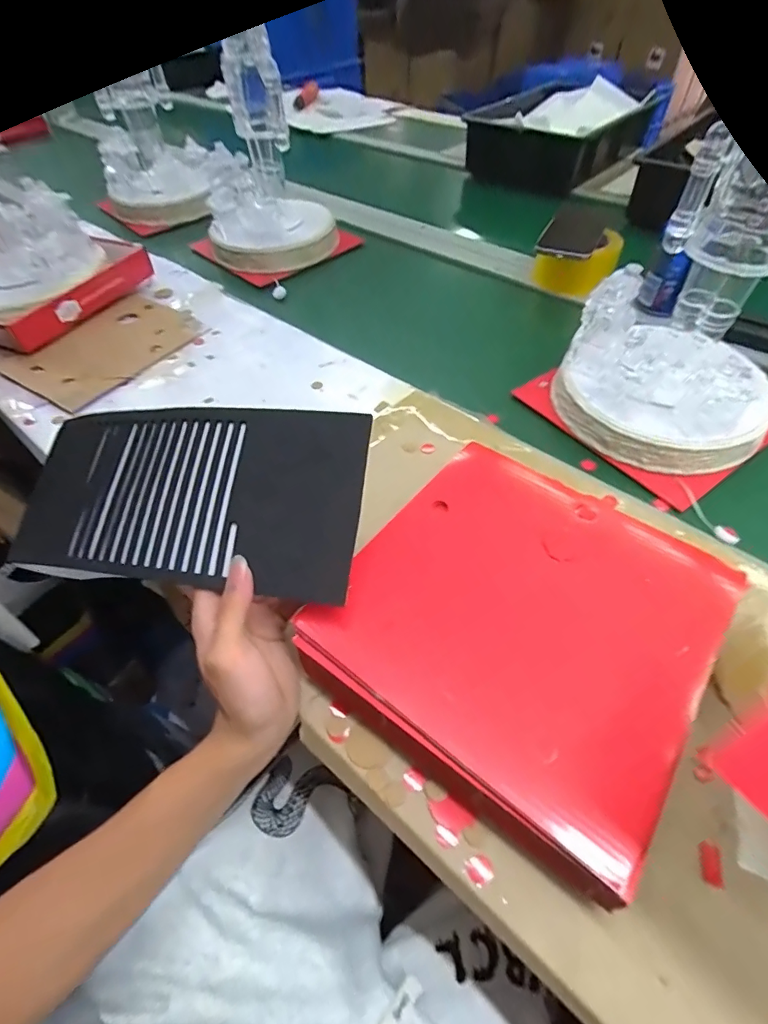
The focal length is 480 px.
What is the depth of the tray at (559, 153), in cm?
98.6
